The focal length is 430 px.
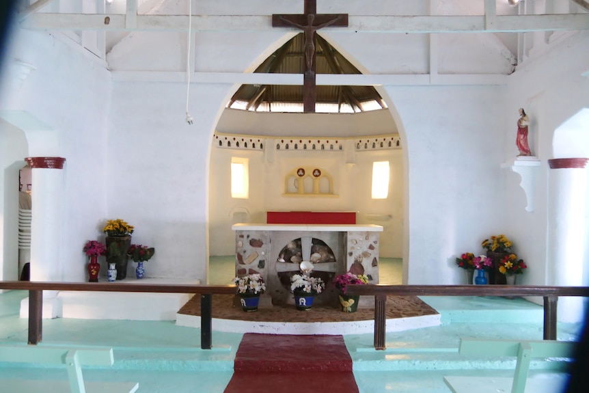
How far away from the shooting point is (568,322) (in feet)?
20.3

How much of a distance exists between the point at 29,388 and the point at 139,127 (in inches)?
218

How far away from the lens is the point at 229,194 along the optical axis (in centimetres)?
1229

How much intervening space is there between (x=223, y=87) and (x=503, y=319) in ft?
19.3

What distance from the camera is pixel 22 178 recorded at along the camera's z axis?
29.0 feet

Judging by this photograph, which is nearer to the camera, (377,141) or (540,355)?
(540,355)

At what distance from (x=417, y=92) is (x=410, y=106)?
276 millimetres

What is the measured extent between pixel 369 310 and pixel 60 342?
4011 millimetres

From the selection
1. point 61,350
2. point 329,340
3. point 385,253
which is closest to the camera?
point 61,350

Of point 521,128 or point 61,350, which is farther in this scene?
point 521,128

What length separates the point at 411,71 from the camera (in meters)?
7.76

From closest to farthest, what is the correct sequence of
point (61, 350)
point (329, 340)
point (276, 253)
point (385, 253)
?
1. point (61, 350)
2. point (329, 340)
3. point (276, 253)
4. point (385, 253)

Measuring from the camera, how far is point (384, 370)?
15.4ft

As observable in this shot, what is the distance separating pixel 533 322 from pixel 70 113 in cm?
747

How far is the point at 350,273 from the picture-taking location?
6312mm

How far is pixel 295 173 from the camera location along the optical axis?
12898 mm

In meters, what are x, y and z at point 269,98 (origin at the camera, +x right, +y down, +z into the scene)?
(-0.76, -2.97, 13.10)

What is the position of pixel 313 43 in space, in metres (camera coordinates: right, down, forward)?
(0.25, -1.97, 5.55)

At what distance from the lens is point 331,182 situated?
12922 millimetres

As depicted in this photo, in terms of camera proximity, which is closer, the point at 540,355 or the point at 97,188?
the point at 540,355

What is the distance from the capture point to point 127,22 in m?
5.27

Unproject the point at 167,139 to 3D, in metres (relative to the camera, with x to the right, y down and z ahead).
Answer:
(-2.25, -1.01, 7.65)

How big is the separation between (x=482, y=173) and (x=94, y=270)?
6.76 metres
